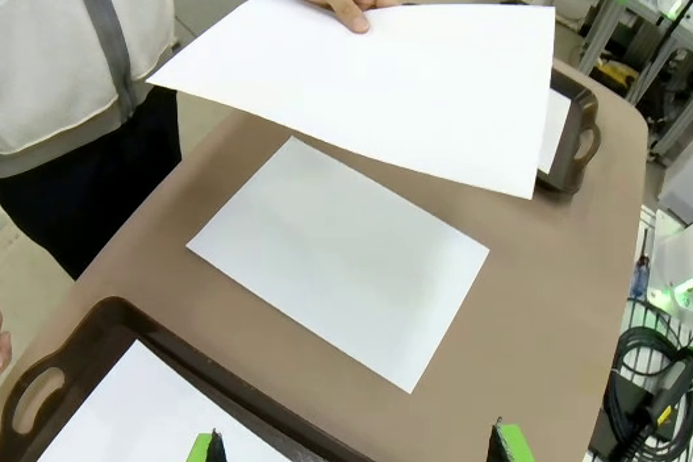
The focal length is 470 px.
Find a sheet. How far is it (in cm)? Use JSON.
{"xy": [347, 257], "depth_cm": 53.8}
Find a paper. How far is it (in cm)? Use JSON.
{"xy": [438, 92], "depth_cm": 33.9}
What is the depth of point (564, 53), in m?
2.28
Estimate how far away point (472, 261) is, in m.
0.56
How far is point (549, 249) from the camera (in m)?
0.58
